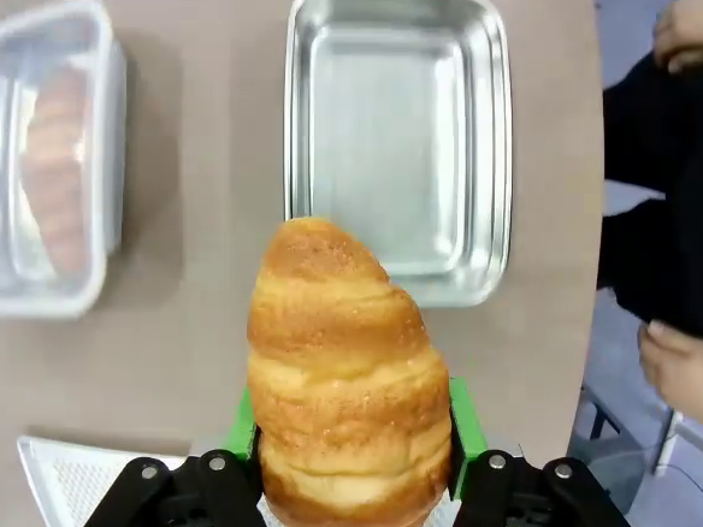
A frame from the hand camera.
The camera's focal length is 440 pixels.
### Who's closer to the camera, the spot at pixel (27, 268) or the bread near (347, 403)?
The bread near (347, 403), it seems.

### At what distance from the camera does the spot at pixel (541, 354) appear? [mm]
The camera is 313 millimeters from the spot at pixel (541, 354).

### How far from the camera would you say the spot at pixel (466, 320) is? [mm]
About 304 millimeters.

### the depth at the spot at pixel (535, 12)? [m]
That's 0.276 meters.

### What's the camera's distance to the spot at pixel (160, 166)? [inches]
About 10.7 inches from the camera.

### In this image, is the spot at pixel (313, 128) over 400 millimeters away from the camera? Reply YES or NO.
NO

